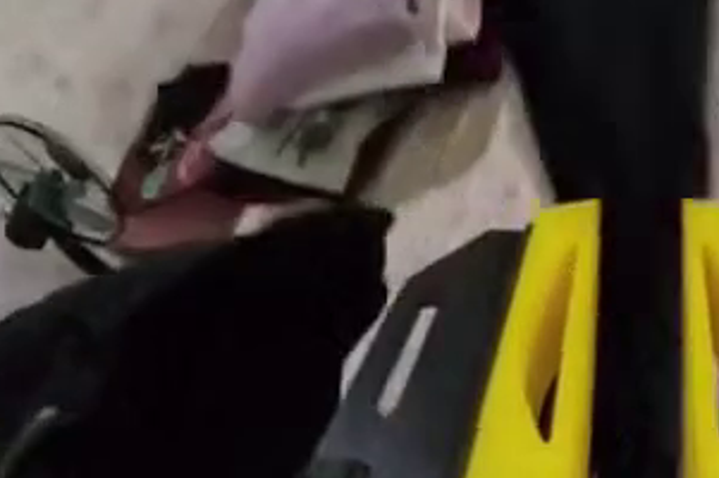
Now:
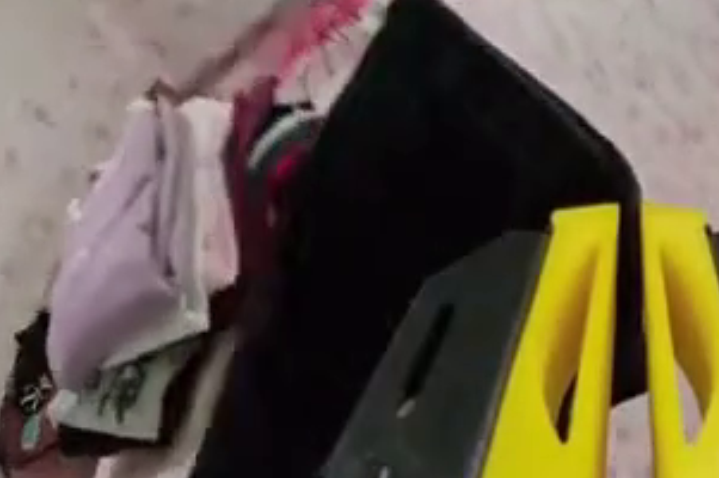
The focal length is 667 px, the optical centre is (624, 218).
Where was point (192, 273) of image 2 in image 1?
[434, 16]
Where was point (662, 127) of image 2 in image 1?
out of view
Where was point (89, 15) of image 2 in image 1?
out of view
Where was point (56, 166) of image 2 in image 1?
out of view
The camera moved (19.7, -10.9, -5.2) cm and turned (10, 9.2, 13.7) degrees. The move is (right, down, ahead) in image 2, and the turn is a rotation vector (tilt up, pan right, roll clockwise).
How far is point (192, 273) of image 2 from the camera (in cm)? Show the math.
Match in image 1: (434, 16)
Lens distortion: too large to triangulate
Estimated depth: about 78.1 cm
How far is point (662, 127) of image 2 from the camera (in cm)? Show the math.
Match in image 1: out of view, so can't triangulate
Estimated depth: about 62.3 cm
